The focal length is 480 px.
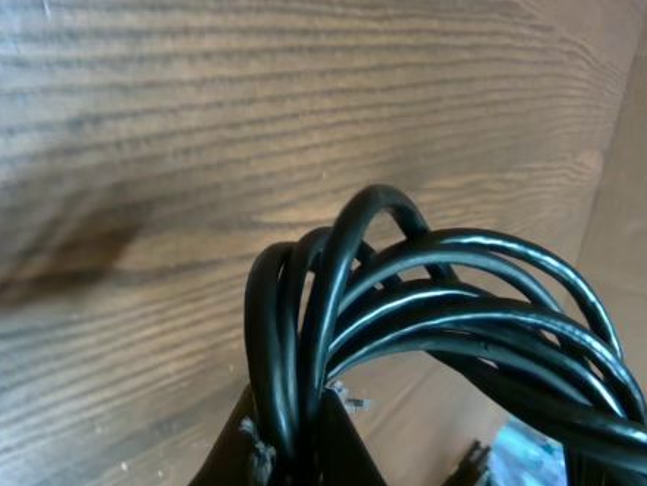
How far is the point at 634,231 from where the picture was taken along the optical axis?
0.82 metres

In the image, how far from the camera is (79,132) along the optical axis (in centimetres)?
12.3

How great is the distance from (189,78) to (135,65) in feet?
0.06

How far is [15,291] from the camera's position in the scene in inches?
4.75

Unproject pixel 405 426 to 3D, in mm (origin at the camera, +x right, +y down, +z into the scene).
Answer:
(67, 150, 393)

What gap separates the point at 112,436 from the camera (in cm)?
15.9

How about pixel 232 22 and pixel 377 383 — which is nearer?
pixel 232 22

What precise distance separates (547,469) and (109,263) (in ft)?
3.78

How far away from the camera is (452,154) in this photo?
0.32 meters

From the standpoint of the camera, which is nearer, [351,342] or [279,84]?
[351,342]

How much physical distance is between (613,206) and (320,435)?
36.05 inches

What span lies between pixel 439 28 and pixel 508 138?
169mm

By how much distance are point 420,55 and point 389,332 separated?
0.614 ft

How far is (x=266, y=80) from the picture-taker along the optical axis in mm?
171

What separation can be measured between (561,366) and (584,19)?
1.594 feet

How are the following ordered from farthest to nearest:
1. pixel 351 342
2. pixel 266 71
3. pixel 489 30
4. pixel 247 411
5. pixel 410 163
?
pixel 489 30
pixel 410 163
pixel 266 71
pixel 351 342
pixel 247 411

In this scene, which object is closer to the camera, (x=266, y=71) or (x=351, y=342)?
(x=351, y=342)

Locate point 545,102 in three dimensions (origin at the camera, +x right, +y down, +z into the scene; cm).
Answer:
(20.8, -13.3, 45.7)

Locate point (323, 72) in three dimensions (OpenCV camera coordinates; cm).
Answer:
(0.0, -6.9, 19.5)

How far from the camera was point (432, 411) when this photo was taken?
441mm

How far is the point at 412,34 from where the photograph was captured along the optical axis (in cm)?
24.1

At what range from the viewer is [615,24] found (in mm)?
615

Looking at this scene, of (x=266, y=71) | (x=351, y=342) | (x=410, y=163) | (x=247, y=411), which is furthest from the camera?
(x=410, y=163)
